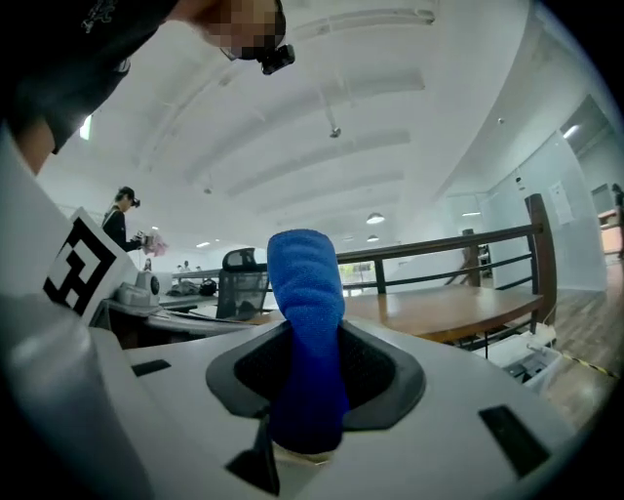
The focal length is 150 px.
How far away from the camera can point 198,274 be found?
62.46 inches

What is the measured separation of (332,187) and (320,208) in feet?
3.893

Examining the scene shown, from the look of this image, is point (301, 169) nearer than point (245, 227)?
Yes

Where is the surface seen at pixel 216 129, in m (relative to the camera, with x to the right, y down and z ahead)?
(-1.797, -2.210, 1.990)

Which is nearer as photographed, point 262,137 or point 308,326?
point 308,326

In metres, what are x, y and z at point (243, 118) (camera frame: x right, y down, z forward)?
(-1.244, -2.290, 1.947)

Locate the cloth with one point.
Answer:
(306, 303)

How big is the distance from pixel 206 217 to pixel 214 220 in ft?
1.048

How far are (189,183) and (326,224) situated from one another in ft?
16.983

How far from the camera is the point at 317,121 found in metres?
2.278

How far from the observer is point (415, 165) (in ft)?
9.354

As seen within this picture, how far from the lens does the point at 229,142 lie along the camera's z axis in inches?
92.88

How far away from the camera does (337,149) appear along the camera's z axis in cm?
302.8

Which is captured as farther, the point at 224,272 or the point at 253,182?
the point at 253,182

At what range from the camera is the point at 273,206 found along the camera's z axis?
5.158 metres

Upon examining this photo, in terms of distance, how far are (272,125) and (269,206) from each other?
3.163 metres

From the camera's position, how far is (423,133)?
80.13 inches

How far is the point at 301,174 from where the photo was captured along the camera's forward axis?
3730 mm
